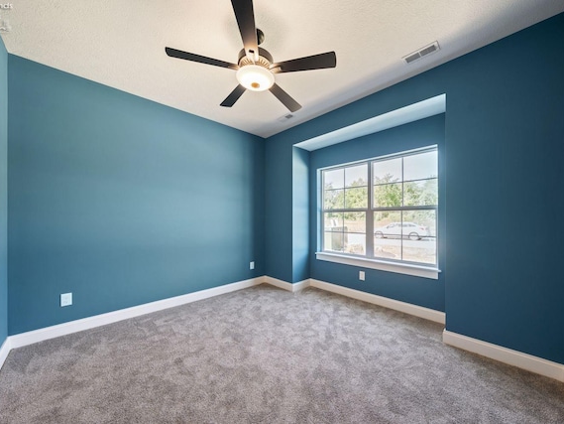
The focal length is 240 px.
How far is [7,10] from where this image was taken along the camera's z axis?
6.06ft

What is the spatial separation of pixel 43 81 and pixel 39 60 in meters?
0.19

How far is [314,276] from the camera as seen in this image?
4.19 meters

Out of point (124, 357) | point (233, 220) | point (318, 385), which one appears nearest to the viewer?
point (318, 385)

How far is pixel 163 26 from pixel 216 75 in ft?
2.26

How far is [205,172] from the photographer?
12.2ft

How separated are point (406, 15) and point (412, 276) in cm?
273

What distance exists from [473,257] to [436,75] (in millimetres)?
1857

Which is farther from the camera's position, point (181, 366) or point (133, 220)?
point (133, 220)

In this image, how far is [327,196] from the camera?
4.26 meters

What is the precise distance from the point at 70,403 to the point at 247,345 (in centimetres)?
126

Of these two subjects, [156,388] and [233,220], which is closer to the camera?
[156,388]

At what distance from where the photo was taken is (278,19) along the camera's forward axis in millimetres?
1855

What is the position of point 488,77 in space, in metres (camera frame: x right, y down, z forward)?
(1.88, -1.22, 2.06)

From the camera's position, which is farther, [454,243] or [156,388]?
[454,243]

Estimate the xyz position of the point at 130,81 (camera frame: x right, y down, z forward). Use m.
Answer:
(-1.73, -1.49, 2.79)

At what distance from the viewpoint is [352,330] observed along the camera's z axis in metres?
2.56

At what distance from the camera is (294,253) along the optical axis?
4.02 m

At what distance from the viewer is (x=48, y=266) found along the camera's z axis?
2498 millimetres

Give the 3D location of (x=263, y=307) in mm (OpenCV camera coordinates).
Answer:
(-248, 1309, 3250)

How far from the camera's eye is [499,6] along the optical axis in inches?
66.7

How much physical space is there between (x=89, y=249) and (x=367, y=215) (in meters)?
3.63

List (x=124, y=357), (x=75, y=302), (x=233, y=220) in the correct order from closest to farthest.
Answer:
(x=124, y=357) → (x=75, y=302) → (x=233, y=220)
